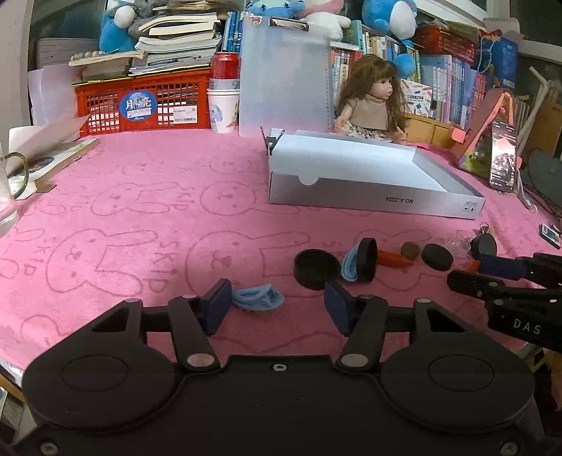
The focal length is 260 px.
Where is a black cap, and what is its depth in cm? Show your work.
Pixel: (315, 268)
Opposite edges: (293, 269), (340, 269)
Size in pixels = 340 − 293 = 47 px
Real size ≈ 3.5 cm
Distance = focal length × real size ÷ size in pixels = 260 × 3.5 ÷ 47 = 19.4 cm
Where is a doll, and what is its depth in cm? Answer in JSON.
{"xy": [371, 99], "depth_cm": 55.3}
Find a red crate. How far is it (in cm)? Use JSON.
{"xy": [174, 89], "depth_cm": 53.9}
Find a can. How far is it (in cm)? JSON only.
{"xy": [225, 64], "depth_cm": 46.8}
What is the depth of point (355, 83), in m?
0.542
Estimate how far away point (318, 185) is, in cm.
27.0
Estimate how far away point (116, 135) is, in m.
0.522
